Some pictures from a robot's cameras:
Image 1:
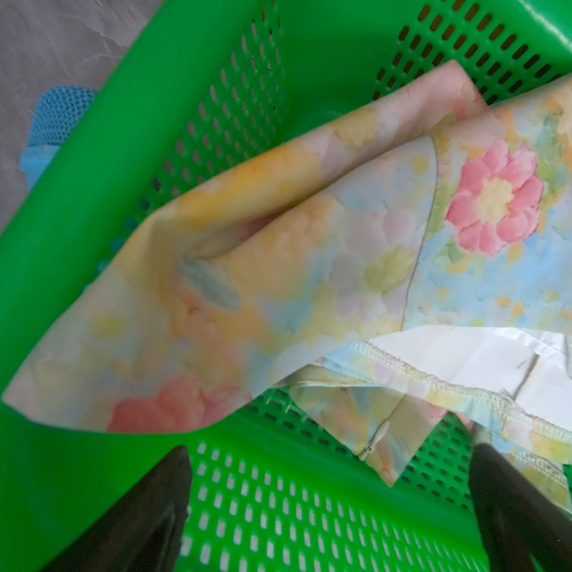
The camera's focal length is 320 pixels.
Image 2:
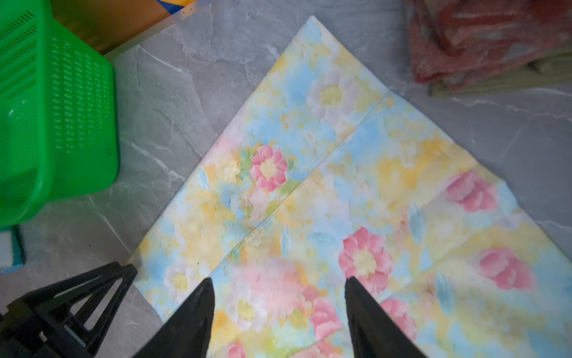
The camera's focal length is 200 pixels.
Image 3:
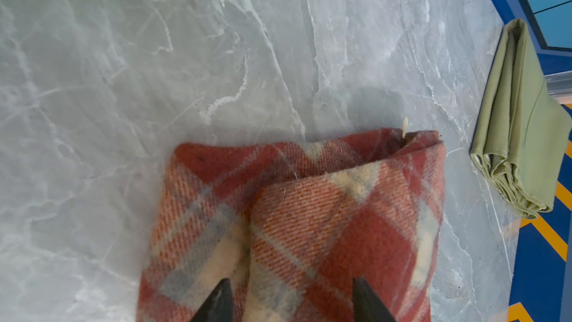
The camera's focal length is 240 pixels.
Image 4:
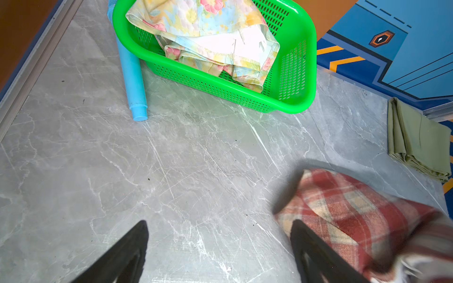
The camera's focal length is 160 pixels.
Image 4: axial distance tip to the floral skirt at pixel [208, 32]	0.327 m
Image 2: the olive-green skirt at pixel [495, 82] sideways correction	right by 0.175 m
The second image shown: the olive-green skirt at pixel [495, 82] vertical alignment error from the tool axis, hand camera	up by 0.076 m
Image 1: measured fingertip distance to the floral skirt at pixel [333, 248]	0.066 m
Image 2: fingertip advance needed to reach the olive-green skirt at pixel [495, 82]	0.110 m
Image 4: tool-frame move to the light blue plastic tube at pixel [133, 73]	left by 0.157 m, up by 0.057 m, forward by 0.252 m
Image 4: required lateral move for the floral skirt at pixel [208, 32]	left
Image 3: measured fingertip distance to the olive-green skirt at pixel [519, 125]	0.354 m
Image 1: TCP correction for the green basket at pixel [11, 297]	left by 0.080 m, up by 0.048 m
